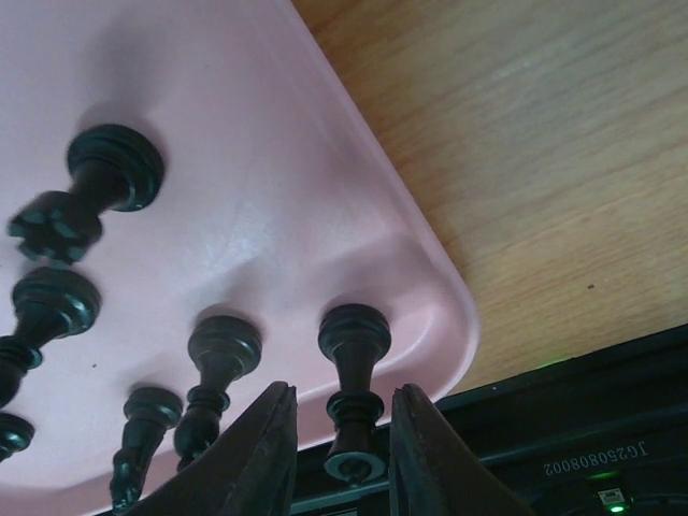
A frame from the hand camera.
For this photo, is the surface at (184,399) or the surface at (255,204) closer to the camera? Reply in plain English.
Answer: For the surface at (184,399) versus the surface at (255,204), closer to the camera is the surface at (255,204).
For this photo, is the surface at (281,307) or the surface at (354,443) closer to the camera? Reply in plain English.
Answer: For the surface at (281,307) versus the surface at (354,443), closer to the camera is the surface at (354,443).
What's the camera's distance to the surface at (418,183) (m)? Reply in plain English.
Answer: The image puts the surface at (418,183) at a depth of 0.089 m.
How far does the surface at (477,190) lie from the point of view of this shot (m)? Reply in plain English.
Answer: The distance between the lens and the surface at (477,190) is 0.089 m.
depth from camera for the surface at (446,131)
In m, please. Reply in plain English.
Answer: From where the picture was taken, the surface at (446,131) is about 0.082 m away.
